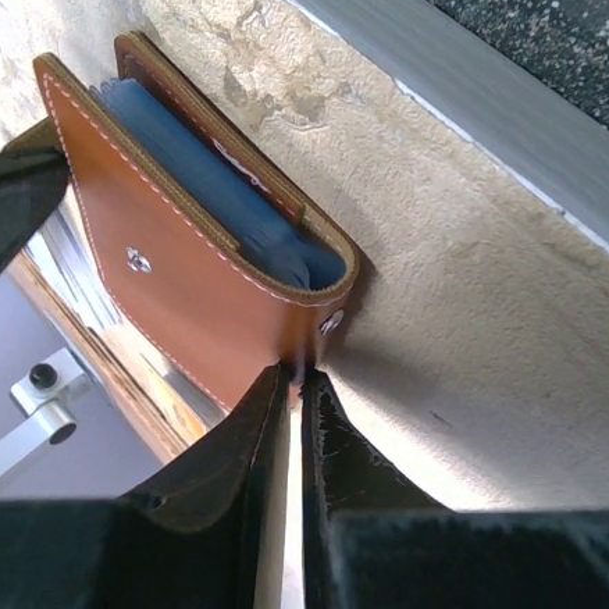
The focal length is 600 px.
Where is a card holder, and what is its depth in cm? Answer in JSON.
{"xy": [228, 310], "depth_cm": 12.8}
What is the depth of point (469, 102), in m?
0.079
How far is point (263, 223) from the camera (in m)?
0.115
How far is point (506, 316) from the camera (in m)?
0.090
